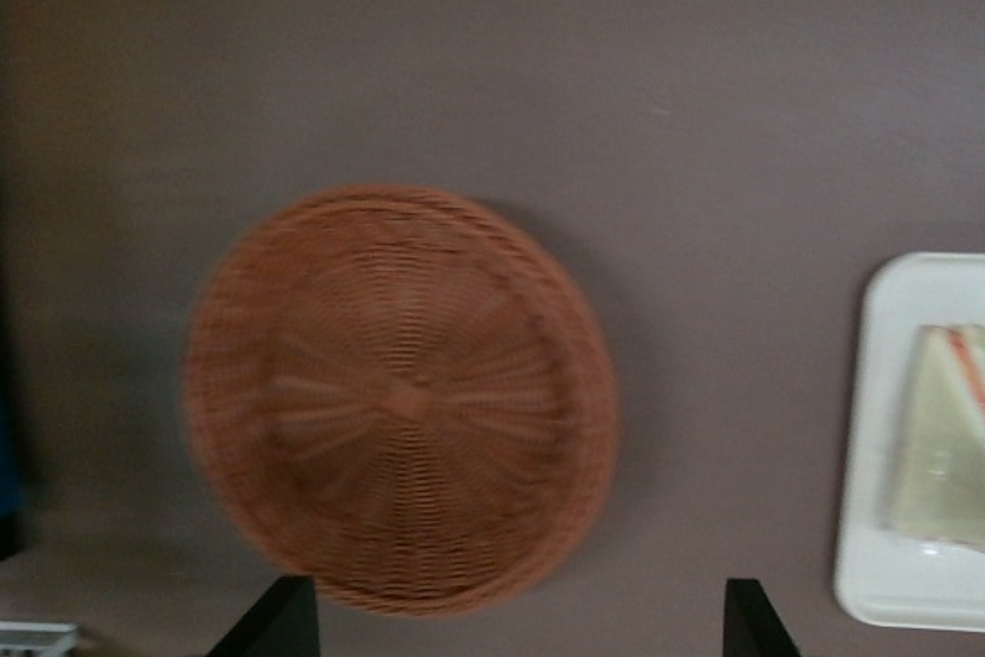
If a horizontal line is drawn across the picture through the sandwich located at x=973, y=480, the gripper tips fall below it.
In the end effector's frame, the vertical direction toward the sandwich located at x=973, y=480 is down.
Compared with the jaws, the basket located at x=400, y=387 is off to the left.
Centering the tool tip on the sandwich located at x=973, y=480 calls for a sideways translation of 28cm right.
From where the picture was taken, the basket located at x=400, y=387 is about 49cm away.
